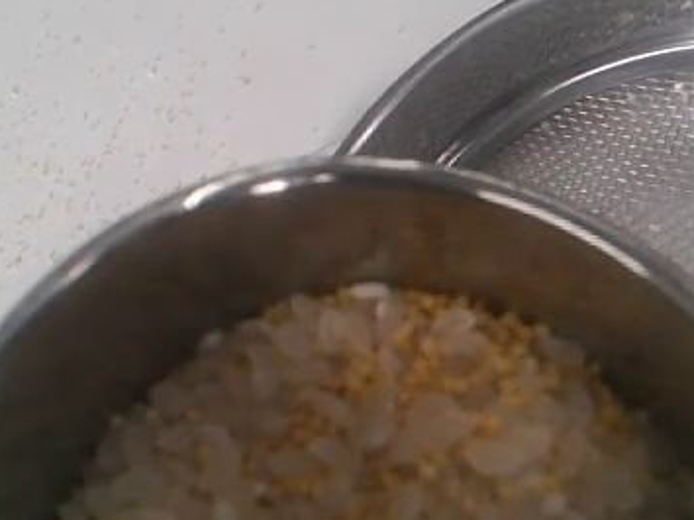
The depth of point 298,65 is 36.7 centimetres.
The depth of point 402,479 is 9.2 centimetres.
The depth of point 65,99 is 43.5 centimetres.
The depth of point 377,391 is 9.5 centimetres.
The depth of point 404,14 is 34.7 centimetres.
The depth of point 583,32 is 27.2 centimetres.
